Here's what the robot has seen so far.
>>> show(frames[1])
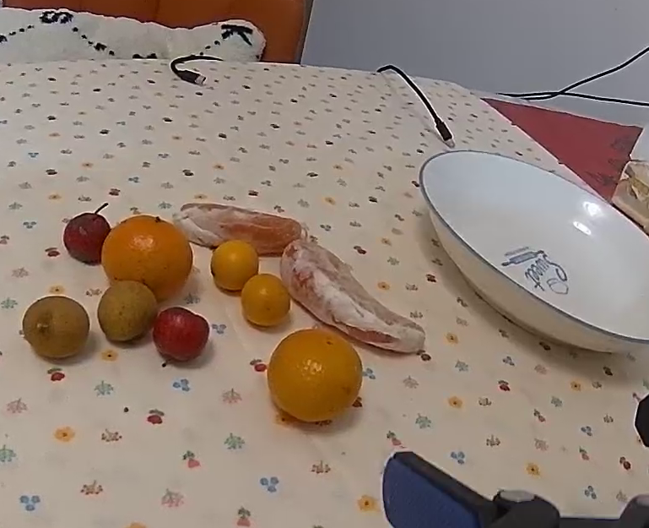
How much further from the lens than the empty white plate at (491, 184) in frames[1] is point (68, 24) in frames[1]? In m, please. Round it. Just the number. 0.36
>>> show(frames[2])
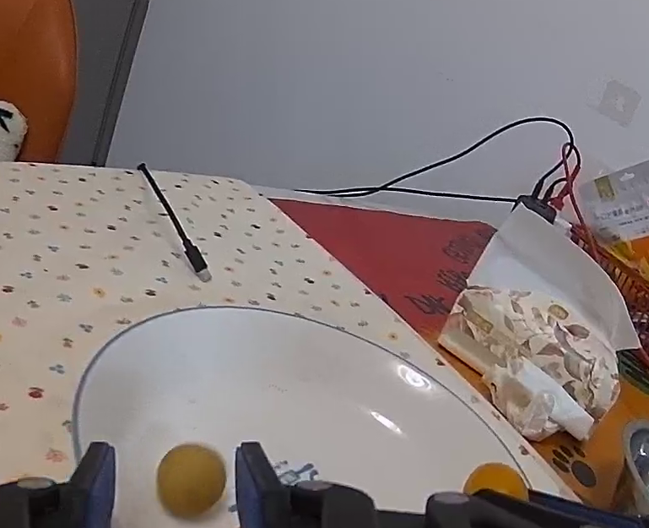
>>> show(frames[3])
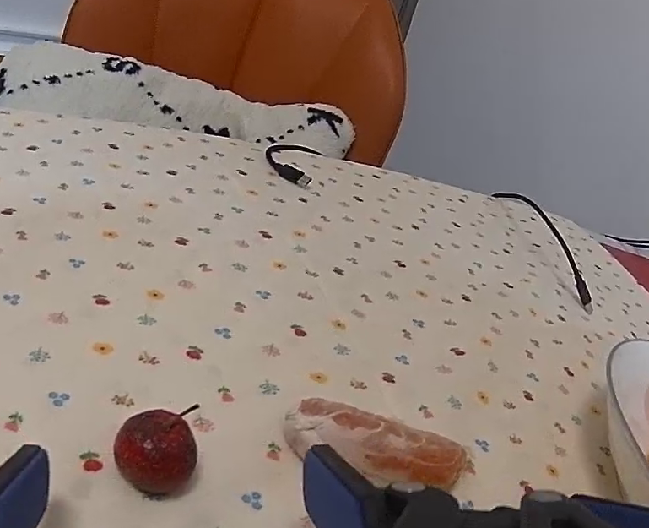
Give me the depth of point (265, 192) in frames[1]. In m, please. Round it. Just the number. 0.41
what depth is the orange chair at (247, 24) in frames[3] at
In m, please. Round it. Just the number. 0.86
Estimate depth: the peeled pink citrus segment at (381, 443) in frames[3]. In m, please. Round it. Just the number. 0.21
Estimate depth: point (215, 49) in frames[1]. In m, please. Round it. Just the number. 0.87
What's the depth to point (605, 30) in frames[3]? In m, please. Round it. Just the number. 1.15
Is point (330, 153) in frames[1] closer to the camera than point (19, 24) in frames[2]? Yes
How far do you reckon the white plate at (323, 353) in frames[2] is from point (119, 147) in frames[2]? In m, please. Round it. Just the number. 1.62
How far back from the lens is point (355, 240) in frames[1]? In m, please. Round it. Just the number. 0.39
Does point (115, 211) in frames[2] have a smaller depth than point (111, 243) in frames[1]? No
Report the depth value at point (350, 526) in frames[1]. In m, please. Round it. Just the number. 0.22
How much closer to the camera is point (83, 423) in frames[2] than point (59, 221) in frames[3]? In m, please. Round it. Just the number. 0.09
